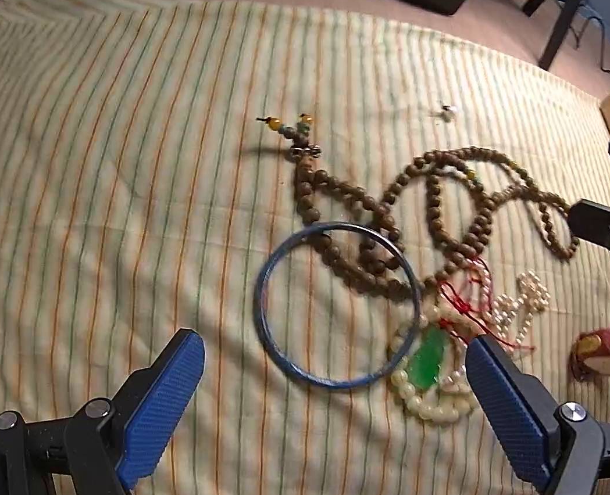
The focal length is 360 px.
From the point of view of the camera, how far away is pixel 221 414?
5.10 inches

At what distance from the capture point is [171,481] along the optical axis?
115 millimetres

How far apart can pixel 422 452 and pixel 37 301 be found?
185 millimetres

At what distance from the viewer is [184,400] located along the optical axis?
0.303 feet

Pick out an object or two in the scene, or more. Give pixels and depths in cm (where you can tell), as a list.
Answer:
- green pendant (427, 359): 15.4 cm
- small pearl strand (521, 307)
- green-and-orange striped cloth (67, 196): 13.5 cm
- thin blue bangle (335, 305)

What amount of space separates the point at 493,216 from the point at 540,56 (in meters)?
0.25

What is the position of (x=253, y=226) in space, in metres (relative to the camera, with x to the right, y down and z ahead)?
(-0.022, -0.009, 0.153)

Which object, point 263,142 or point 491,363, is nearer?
point 491,363

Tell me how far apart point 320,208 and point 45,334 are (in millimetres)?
136

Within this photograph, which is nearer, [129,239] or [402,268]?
[129,239]

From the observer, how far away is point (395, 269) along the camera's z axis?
6.26 inches

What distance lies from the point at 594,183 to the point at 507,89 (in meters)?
0.11

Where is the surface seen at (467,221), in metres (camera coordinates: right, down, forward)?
(0.088, -0.014, 0.181)

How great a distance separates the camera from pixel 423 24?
0.763ft

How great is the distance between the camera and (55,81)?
0.14 metres

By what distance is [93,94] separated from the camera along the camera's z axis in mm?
148

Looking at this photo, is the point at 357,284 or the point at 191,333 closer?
the point at 191,333

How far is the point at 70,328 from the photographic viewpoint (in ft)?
0.40
